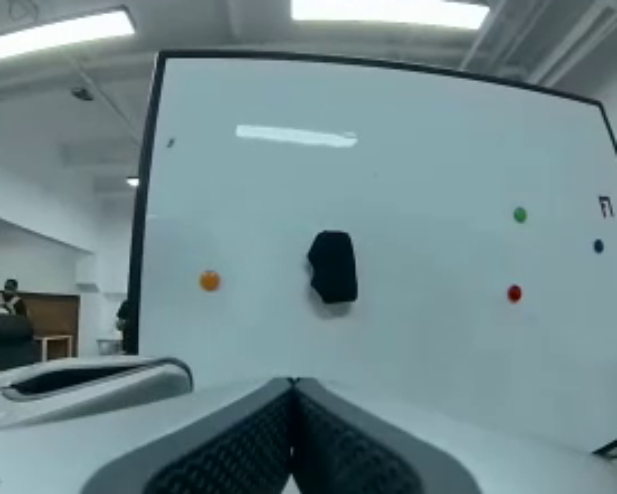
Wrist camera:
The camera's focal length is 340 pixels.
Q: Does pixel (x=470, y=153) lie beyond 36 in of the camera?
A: No.
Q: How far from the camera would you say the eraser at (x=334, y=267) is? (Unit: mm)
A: About 521 mm.
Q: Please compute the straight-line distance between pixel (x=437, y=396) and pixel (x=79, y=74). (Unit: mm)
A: About 4155 mm.
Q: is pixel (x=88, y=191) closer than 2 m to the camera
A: No.
